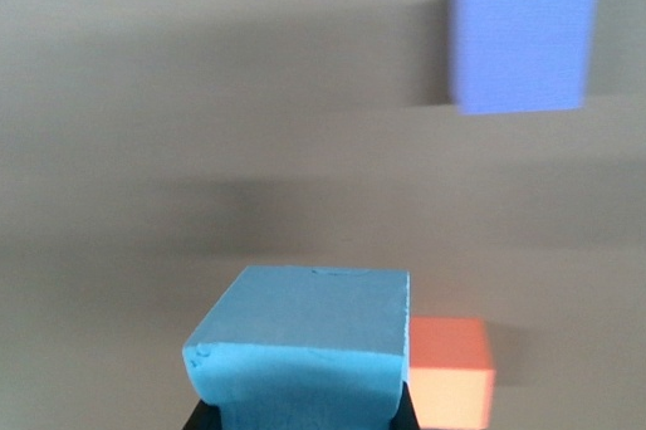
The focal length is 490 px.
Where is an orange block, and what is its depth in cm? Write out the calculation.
Pixel: (453, 374)
Edge pixels: (450, 429), (453, 318)
Size in the image = sqrt((453 - 450)^2 + (429 - 318)^2) = 111 px
Real size: about 8.4 cm
Distance = focal length * real size / size in the image = 490 * 8.4 / 111 = 37.1 cm
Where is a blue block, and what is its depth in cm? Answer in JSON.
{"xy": [519, 40], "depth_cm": 24.0}
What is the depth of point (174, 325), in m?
0.433
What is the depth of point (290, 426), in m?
0.134
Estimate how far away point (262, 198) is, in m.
0.365
